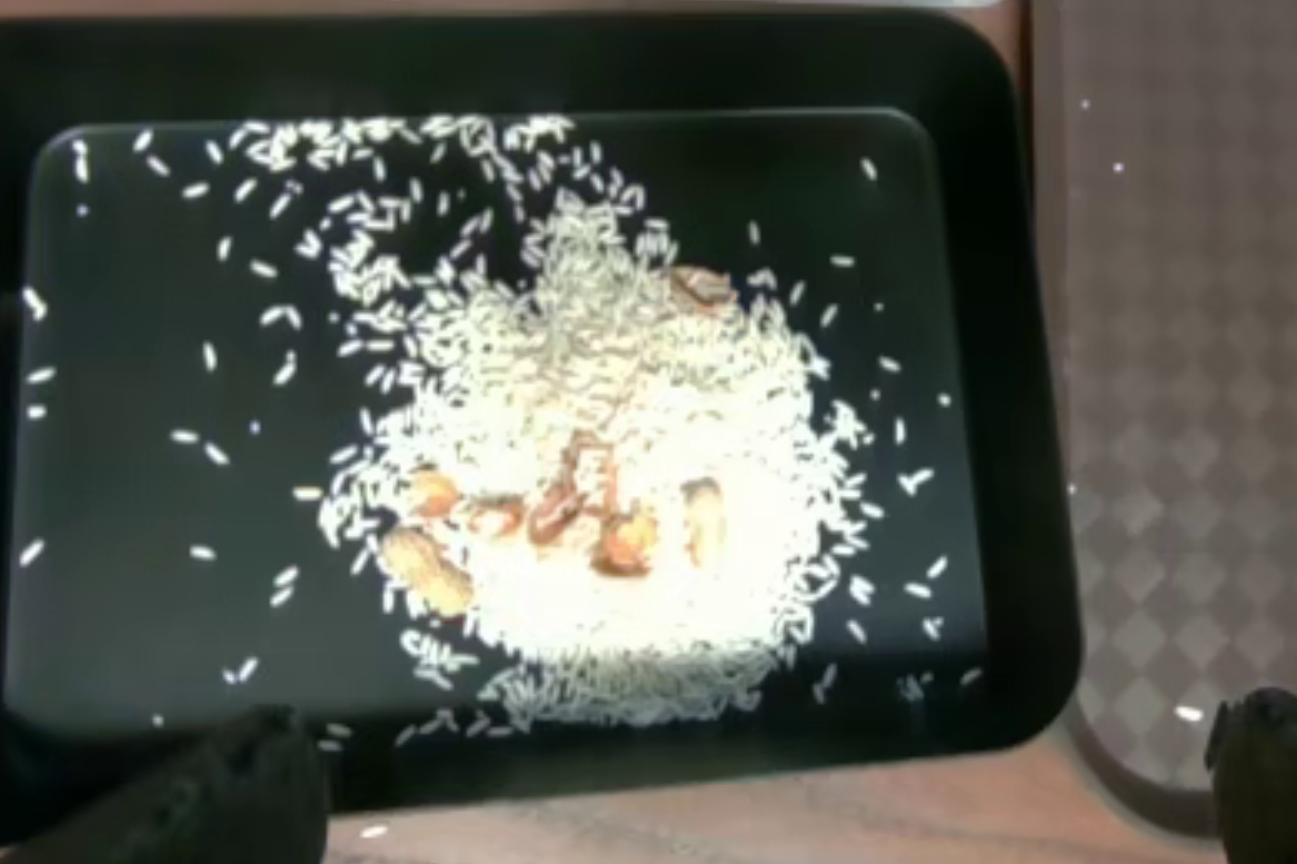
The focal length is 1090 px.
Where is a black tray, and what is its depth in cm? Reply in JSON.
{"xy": [21, 665], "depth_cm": 26.3}
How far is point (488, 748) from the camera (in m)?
0.270
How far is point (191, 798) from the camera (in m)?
0.074
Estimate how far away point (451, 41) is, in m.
0.285
